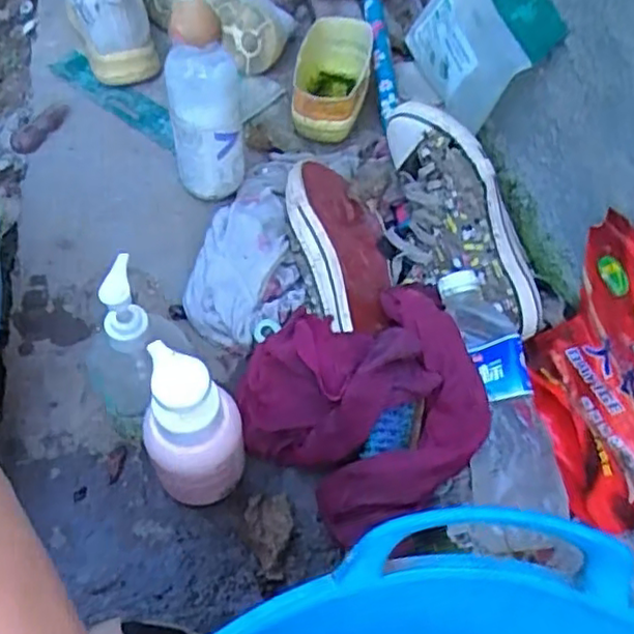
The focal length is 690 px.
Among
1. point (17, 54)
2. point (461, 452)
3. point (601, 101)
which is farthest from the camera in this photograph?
point (17, 54)

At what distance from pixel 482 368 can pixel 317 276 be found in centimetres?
16.6

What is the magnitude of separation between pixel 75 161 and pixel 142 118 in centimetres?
8.7

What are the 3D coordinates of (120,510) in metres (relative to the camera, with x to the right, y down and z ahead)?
(-0.150, 0.148, 0.527)

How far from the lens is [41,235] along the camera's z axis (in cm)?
68.3

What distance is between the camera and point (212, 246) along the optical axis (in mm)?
613

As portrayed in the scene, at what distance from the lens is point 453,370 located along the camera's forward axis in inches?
20.93

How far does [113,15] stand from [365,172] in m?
0.332

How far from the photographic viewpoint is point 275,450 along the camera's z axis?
0.547 meters

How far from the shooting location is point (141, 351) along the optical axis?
48.4 centimetres

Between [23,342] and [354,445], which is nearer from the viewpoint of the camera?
[354,445]

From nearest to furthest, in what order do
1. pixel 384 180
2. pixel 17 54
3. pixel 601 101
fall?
pixel 601 101 < pixel 384 180 < pixel 17 54

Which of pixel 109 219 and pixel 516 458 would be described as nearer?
pixel 516 458

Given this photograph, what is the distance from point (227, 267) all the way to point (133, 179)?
0.200 m

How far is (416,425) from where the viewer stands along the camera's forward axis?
524mm

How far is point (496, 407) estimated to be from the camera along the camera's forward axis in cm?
52.3

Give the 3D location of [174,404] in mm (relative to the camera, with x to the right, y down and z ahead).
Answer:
(-87, 54, 423)

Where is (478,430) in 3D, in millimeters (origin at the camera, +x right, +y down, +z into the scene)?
(120, 85, 515)

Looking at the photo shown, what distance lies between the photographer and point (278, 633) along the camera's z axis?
33.4 cm

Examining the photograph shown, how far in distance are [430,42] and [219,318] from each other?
42.0 cm

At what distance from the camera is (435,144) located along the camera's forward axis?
23.88 inches

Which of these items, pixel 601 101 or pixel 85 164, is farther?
pixel 85 164

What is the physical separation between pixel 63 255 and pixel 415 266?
338 millimetres
